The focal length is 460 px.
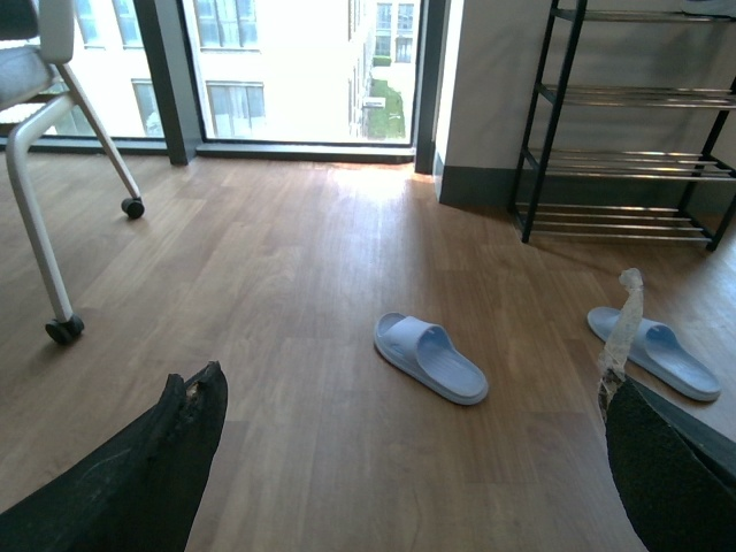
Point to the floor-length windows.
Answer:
[298,69]

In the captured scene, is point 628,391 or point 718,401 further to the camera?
point 718,401

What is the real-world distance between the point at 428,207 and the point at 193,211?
2.257 ft

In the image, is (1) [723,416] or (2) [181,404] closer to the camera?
(2) [181,404]

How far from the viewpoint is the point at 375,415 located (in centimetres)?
72.4

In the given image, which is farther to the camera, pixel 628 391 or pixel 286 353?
pixel 286 353

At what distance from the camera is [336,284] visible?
3.360 ft

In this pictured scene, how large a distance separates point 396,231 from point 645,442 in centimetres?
116.8

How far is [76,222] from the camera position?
127.1 centimetres

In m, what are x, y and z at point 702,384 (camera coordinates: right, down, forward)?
(0.553, 0.169, 0.751)

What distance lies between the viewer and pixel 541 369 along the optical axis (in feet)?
2.65

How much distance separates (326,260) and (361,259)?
86 millimetres

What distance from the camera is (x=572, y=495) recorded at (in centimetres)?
62.1

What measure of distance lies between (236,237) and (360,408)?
65.5cm

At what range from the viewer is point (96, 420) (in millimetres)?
714

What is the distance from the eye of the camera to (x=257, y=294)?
0.99 m

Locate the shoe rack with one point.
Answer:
(626, 161)

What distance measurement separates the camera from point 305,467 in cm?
65.1

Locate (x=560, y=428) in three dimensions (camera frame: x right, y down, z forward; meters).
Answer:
(0.299, 0.227, 0.708)
